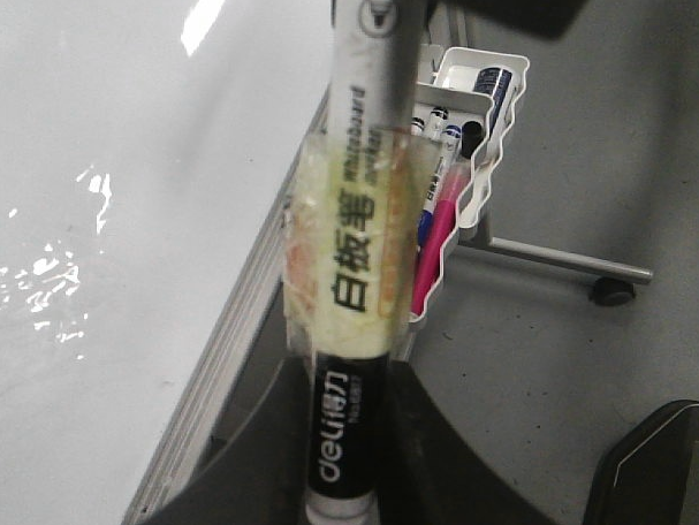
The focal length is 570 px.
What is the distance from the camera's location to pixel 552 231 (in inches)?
45.95

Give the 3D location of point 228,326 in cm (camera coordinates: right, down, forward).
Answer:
(-5.0, 2.6, 23.7)

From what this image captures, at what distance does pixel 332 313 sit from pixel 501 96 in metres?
0.51

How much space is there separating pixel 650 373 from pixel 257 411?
1.09m

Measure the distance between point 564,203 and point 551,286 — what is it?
0.617 feet

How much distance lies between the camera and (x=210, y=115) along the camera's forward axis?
239mm

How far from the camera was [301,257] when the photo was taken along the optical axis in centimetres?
10.5

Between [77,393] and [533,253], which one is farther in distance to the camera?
[533,253]

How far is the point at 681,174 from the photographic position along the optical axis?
1.16 m

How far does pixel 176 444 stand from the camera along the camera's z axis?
22.3cm

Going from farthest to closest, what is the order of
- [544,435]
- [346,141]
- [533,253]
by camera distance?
[533,253]
[544,435]
[346,141]

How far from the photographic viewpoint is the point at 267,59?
0.836 feet

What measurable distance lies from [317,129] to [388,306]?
18.0cm

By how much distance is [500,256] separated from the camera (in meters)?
1.18

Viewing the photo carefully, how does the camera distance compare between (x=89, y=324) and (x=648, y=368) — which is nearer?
(x=89, y=324)

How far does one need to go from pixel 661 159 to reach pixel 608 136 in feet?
0.38

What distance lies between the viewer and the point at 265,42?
0.836ft

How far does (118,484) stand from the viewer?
0.21 m

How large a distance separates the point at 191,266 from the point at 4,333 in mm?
68

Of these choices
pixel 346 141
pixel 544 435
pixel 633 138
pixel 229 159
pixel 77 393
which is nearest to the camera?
pixel 346 141

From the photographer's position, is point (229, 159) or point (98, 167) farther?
point (229, 159)

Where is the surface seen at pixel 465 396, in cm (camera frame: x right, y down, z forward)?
(21.8, 25.1, 107.7)

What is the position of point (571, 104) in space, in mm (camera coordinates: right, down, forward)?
(502, -358, 1281)
